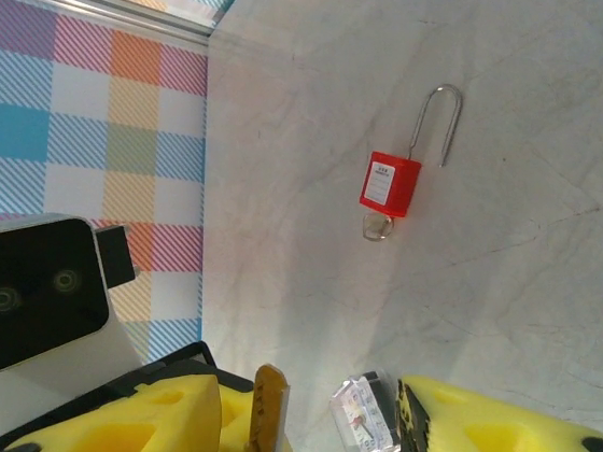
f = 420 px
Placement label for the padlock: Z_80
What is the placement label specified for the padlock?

Z_80

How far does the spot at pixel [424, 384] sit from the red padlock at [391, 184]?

25.6 cm

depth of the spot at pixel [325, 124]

44.6 cm

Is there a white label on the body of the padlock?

Yes, there is.

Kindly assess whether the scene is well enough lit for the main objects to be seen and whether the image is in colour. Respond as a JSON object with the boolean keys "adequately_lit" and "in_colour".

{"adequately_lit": true, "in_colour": true}

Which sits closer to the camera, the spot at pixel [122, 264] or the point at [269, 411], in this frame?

The point at [269, 411]

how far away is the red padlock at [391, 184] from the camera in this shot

32.6 cm

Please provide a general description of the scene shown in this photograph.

A padlock with a long metal shackle lies on a pale, marbled surface, with a small clear item with a printed label near the bottom edge. Yellow gripper fingers reach in from the bottom, and a white device with a dark front panel is at the left. A colourful checked pattern is visible in the upper left.

